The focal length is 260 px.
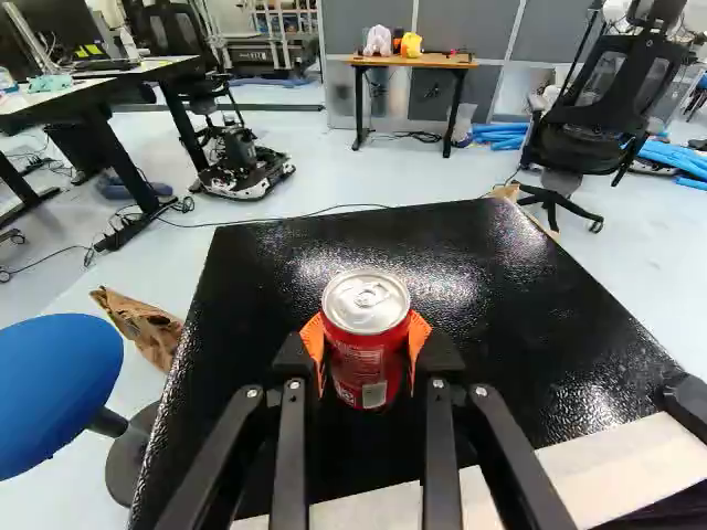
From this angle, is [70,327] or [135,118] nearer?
[70,327]

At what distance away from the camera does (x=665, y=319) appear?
1.242m

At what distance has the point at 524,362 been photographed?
24.2 cm

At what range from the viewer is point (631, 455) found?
18.9 centimetres

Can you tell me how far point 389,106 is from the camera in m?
2.637

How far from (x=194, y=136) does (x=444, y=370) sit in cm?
235.6

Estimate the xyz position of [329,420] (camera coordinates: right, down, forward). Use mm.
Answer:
(-27, 115, 211)

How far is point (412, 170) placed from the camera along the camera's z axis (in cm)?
228.6

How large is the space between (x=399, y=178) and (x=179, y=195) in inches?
68.03

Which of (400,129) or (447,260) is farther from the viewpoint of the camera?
(400,129)

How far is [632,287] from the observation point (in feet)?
4.549

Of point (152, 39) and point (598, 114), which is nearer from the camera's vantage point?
point (598, 114)

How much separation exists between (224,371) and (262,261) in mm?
146

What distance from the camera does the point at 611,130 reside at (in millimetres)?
1299

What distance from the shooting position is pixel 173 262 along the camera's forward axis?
149.7cm

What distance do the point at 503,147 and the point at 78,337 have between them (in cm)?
312.7

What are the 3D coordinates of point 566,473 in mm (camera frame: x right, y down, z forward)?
(143, 140, 183)
